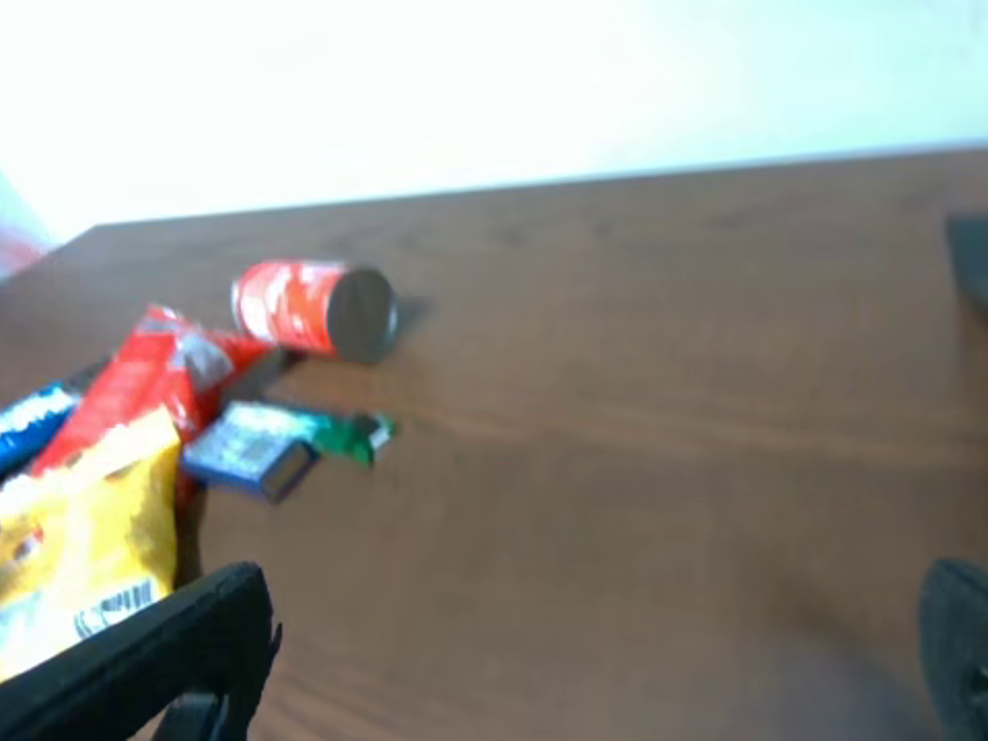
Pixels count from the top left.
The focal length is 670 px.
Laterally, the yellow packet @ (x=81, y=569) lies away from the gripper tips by 26 cm to the left.
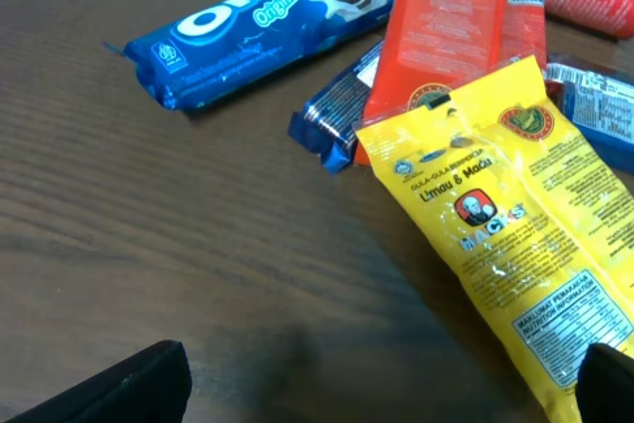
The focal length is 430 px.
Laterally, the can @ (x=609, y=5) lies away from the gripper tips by 15 cm to the right.
